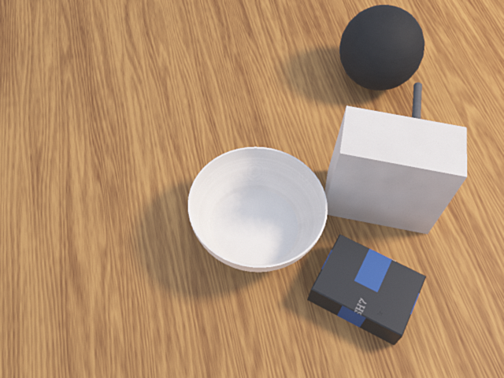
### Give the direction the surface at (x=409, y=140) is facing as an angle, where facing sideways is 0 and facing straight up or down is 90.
about 90°

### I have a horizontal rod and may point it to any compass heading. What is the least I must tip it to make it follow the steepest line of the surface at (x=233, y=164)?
about 69°

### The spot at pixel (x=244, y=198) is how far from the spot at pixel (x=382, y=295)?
about 12.9 centimeters

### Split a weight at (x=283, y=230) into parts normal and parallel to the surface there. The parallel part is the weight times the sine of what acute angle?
about 0°

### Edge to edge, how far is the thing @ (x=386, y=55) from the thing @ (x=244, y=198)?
about 11.2 centimeters

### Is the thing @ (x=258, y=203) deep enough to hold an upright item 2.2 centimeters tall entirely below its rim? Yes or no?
yes

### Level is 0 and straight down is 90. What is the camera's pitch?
about 58°

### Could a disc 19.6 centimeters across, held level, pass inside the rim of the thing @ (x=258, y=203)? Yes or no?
no

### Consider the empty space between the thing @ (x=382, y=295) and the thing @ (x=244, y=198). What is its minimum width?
about 1.4 centimeters

